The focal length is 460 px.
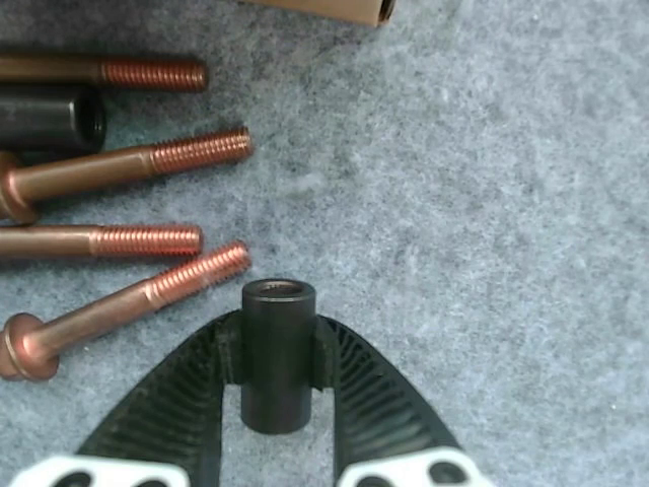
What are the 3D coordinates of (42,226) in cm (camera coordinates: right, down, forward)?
(-8.4, -0.5, 13.4)

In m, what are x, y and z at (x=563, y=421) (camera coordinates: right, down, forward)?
(0.070, 0.054, 0.139)

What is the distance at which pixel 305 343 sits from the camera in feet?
0.38

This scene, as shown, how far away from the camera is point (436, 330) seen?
13.9 cm

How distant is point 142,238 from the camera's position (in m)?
0.13

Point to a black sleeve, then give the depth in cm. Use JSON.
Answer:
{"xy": [277, 350], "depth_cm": 11.2}

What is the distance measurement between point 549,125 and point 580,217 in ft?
0.10

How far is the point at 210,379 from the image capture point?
100 mm

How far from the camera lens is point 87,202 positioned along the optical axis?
0.14 meters

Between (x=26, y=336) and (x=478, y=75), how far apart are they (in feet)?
0.49

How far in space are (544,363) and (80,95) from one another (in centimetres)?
15.5

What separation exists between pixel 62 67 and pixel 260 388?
0.10 meters

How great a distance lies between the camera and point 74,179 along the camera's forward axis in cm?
12.9

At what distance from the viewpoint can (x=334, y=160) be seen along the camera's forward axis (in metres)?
0.14

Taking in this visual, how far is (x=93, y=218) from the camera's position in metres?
0.14
